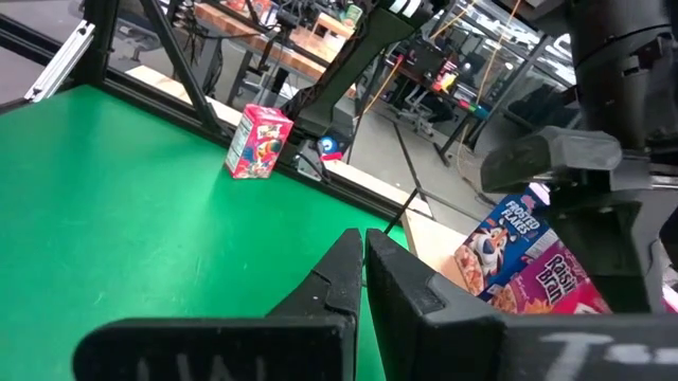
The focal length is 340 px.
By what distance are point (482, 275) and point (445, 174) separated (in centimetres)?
404.9

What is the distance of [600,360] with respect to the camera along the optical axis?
0.116 ft

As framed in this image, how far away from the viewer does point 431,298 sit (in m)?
0.06

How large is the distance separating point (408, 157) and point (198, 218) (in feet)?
12.35

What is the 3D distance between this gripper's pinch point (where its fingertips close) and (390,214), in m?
0.64

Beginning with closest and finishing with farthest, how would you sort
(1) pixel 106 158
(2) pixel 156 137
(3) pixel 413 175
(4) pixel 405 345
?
1. (4) pixel 405 345
2. (1) pixel 106 158
3. (2) pixel 156 137
4. (3) pixel 413 175

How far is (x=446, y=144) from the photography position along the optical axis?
195.30 inches

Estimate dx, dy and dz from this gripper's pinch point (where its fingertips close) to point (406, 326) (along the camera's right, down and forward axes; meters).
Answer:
(0.003, 0.008, -0.044)

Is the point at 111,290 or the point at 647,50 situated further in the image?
the point at 111,290

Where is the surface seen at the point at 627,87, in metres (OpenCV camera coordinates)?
(0.151, -0.053, 0.176)

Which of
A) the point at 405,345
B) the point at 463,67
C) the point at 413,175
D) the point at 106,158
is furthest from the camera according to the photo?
the point at 463,67

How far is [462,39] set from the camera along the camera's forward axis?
4.33 metres

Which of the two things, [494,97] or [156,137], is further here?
[494,97]

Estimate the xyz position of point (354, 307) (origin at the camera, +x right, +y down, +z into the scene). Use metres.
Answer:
(0.003, 0.022, 0.063)

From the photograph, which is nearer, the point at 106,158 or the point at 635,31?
the point at 635,31

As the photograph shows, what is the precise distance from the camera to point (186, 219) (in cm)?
46.1

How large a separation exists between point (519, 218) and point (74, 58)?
2.231 feet

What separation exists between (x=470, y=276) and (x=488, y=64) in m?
4.75

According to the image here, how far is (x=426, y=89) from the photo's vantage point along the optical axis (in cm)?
463.7

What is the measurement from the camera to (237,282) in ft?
1.38

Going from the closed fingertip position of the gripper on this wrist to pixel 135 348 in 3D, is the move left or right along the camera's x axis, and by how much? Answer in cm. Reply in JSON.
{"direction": "left", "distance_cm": 3.1}

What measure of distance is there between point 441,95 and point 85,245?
4.67 meters

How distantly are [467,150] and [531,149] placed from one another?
5.18 m

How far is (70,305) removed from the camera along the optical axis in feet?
1.01

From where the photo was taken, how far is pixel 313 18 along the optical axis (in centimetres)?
187.4

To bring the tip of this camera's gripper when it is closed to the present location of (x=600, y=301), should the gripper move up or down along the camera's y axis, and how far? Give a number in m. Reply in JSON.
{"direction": "down", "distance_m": 0.063}

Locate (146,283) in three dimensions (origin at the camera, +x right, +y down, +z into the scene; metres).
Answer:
(-0.201, 0.100, 0.362)
